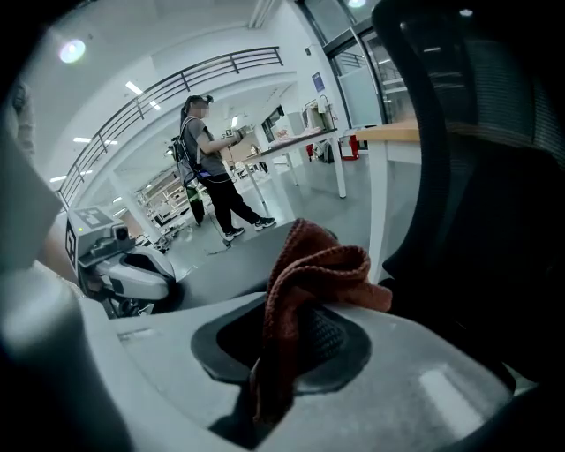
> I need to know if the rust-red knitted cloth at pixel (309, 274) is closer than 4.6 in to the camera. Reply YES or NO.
YES
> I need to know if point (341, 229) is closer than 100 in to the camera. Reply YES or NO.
YES
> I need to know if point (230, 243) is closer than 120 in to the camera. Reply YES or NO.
YES
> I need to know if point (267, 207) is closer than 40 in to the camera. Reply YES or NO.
NO
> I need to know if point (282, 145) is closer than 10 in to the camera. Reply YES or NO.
NO
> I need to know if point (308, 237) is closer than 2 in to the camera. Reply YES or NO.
NO
